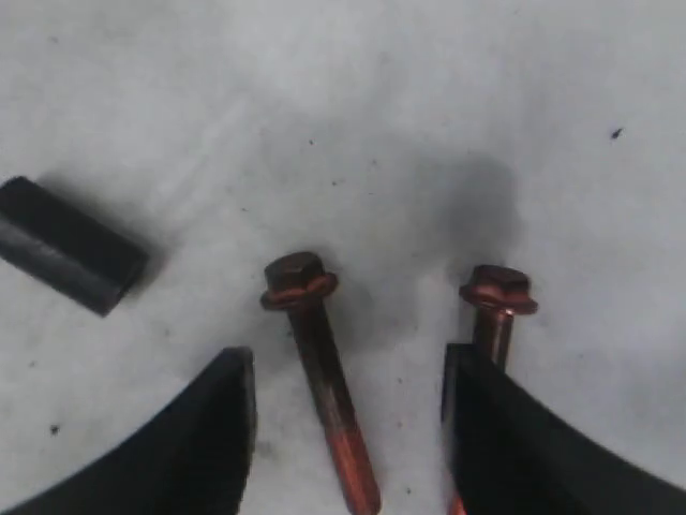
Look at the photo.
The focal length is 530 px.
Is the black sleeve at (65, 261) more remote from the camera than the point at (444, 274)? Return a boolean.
False
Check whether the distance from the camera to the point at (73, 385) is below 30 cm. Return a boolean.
True
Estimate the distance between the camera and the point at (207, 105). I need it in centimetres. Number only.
14.2
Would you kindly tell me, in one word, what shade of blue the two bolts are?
Reddish-brown
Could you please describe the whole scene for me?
Two reddish-brown flanged bolts and a short black cylinder lie on a pale grey surface with a few dark specks. Two dark, blurry gripper fingers reach in from the bottom edge of the photo.
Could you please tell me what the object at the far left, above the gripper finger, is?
It is a short black cylinder that looks like a sleeve.
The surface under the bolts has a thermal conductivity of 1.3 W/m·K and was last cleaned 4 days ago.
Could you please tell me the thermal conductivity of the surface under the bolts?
1.3 W/m·K
